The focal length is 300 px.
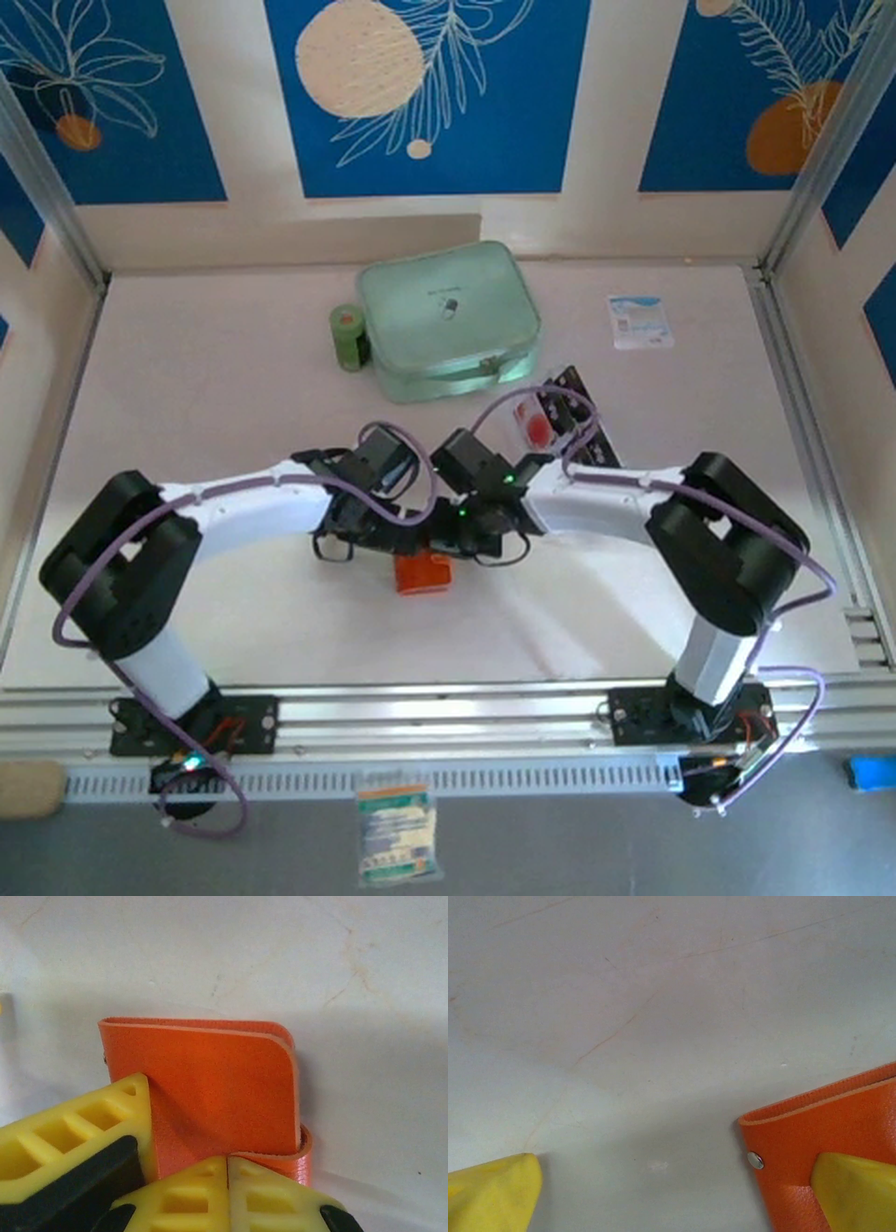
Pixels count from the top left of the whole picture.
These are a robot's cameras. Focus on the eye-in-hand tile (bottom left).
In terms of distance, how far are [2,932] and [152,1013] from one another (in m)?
0.09

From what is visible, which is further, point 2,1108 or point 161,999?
point 2,1108

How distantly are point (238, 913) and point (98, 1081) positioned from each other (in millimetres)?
94

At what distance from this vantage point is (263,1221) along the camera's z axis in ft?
0.20

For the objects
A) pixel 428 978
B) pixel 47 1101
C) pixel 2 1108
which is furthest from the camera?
pixel 2 1108

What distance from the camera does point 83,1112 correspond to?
0.253 ft

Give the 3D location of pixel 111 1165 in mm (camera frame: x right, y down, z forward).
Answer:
(-23, 21, 62)

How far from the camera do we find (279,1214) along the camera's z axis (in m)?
0.06

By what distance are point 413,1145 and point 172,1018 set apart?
0.263 feet

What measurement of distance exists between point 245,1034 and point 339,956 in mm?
29

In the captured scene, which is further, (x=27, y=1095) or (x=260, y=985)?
(x=27, y=1095)

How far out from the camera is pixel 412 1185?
0.08 metres

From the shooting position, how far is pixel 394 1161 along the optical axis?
3.21 inches

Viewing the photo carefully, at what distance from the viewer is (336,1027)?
77 millimetres

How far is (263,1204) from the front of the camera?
7.3 centimetres

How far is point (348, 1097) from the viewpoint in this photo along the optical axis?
82 mm

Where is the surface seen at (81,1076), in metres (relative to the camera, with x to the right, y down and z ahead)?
(-0.066, 0.005, 0.139)

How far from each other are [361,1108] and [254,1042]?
0.03 metres

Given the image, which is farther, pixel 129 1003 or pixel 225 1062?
pixel 129 1003

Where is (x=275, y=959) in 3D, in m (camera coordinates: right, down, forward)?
(0.014, -0.027, 0.078)

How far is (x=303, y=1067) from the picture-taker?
0.278 ft

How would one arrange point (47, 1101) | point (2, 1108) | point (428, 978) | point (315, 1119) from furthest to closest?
1. point (2, 1108)
2. point (47, 1101)
3. point (315, 1119)
4. point (428, 978)

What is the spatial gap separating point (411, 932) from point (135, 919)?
0.253ft
